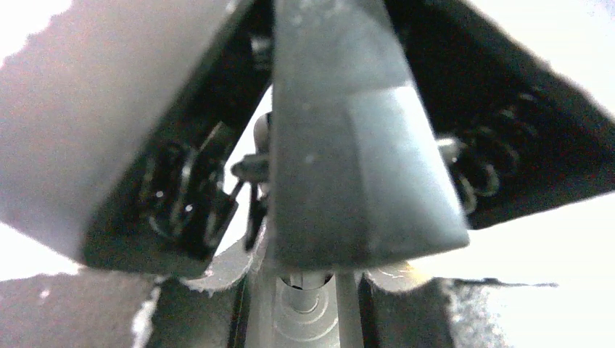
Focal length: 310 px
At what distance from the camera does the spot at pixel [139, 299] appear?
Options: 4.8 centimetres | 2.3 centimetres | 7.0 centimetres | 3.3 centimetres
3.3 centimetres
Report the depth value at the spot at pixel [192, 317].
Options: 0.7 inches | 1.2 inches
1.2 inches
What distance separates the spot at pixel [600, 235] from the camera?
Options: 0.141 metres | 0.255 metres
0.255 metres
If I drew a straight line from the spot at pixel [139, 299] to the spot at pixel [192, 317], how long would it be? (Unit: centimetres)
0.6 centimetres
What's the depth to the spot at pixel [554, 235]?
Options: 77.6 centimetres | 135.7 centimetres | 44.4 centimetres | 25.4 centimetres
25.4 centimetres
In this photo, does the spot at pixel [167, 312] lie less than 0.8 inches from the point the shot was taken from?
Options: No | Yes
No
